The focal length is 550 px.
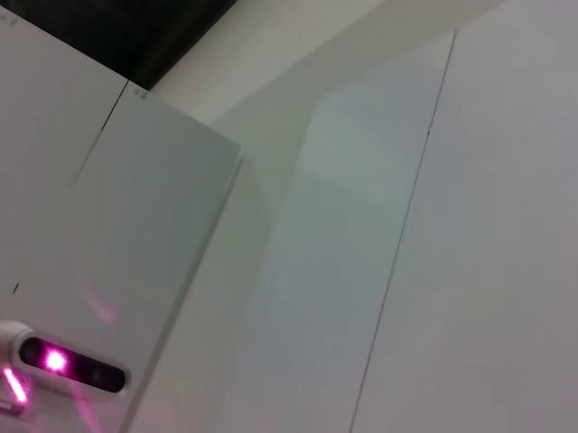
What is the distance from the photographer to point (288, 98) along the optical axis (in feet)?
5.067

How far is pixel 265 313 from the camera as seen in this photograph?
1035 millimetres

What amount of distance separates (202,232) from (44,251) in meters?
0.407

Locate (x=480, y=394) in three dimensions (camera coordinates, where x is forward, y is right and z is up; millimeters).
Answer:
(590, 199, -188)

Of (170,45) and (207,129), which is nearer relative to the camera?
(207,129)

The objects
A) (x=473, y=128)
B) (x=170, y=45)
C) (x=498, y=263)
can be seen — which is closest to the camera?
(x=498, y=263)

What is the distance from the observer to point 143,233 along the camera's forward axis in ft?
4.878

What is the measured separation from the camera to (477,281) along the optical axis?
2.170 ft

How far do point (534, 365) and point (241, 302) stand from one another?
2.373 ft

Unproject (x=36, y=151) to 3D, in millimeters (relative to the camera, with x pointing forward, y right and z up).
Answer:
(1405, -658, 173)

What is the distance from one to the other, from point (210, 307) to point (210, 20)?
2158mm

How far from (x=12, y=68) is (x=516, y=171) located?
1279mm

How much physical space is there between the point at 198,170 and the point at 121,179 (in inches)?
8.57

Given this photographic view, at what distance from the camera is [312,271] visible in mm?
966

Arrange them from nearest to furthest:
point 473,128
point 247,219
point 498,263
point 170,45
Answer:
point 498,263 < point 473,128 < point 247,219 < point 170,45

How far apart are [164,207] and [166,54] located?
208.5 cm

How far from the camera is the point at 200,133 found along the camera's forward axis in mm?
1613

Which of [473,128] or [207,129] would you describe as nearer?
[473,128]

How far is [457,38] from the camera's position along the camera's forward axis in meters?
0.927

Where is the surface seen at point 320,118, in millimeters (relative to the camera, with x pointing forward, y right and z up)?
(1223, 56, 225)

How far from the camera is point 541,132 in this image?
68.2 cm

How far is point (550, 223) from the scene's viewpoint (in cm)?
61.4
